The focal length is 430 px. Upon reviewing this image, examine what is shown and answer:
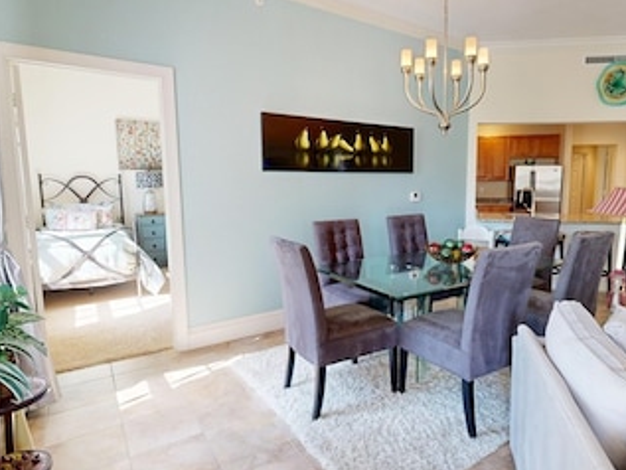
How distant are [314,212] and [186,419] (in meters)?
1.93

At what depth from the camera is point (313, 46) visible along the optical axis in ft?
11.8

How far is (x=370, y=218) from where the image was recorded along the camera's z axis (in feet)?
13.4

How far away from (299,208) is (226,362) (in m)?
1.35

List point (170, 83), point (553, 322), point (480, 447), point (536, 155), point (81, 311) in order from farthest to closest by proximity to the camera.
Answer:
point (536, 155), point (81, 311), point (170, 83), point (480, 447), point (553, 322)

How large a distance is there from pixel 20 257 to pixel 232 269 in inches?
51.3

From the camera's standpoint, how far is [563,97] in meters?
4.30

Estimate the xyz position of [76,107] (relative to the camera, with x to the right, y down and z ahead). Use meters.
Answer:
(-2.92, -1.63, 5.88)

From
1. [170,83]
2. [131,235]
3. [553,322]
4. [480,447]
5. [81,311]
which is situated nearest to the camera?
[553,322]

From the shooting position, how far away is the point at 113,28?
2862mm

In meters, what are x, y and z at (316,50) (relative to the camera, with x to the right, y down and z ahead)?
(0.08, -1.57, 3.61)

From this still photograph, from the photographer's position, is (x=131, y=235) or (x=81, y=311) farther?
(x=131, y=235)

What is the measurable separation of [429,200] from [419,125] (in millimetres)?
807

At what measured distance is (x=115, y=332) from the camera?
3749mm

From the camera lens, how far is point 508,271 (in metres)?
1.92

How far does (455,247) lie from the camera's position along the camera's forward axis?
9.43 feet

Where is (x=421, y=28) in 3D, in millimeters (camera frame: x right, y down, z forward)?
(1120, -2053, 4080)

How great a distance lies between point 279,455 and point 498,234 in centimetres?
306

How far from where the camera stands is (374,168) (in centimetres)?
405

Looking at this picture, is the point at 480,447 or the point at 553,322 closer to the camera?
the point at 553,322

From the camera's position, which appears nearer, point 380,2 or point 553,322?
point 553,322

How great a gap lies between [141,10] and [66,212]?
3247mm

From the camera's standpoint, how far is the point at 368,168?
4.01 m
